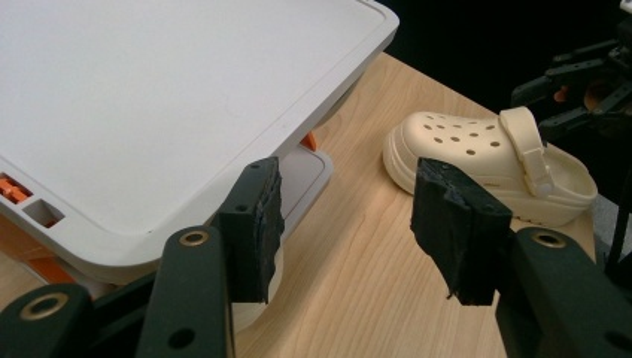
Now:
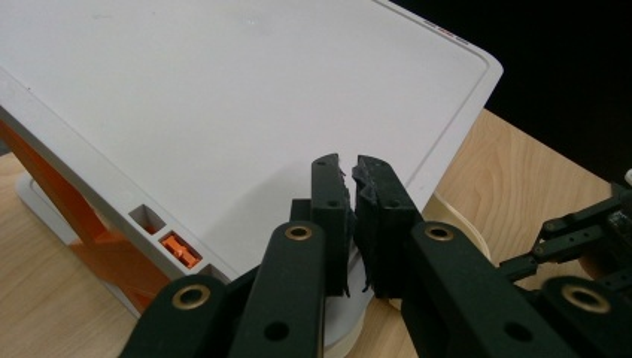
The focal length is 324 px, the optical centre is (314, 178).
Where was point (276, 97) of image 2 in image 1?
[149, 51]
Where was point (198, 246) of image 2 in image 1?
[33, 186]
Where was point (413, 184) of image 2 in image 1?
[280, 123]
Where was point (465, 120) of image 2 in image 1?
[349, 65]
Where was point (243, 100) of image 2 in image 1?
[111, 55]
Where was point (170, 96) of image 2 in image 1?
[25, 52]
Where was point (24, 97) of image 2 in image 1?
out of view
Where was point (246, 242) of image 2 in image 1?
[93, 182]
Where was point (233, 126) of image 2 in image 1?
[95, 79]
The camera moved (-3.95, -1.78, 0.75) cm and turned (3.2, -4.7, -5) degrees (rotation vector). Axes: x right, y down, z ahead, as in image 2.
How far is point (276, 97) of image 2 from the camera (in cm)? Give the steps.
Same point in image 1: (149, 51)
Lens distortion: small
With the camera's turn undone = (149, 51) rotated by (-3.2, 4.7, 5) degrees = (194, 64)
Shift in x = 194 - 276 = -82 px
Pixels from centre = 194 - 314 = -120 px
Depth = (focal length × move right - pixels from centre × move ahead) / shift = (324 × (-3.95) - (-120) × 0.75) / (-82) = (-1279.8 - (-90)) / (-82) = -1189.8 / (-82) = 14.5 cm
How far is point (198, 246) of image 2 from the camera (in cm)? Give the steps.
Same point in image 1: (33, 186)
Lens distortion: small
With the camera's turn undone = (33, 186) rotated by (-3.2, 4.7, 5) degrees = (76, 181)
Shift in x = 76 - 198 = -122 px
Pixels from centre = 76 - 314 = -238 px
Depth = (focal length × move right - pixels from centre × move ahead) / shift = (324 × (-3.95) - (-238) × 0.75) / (-122) = (-1279.8 - (-178.5)) / (-122) = -1101.3 / (-122) = 9.0 cm
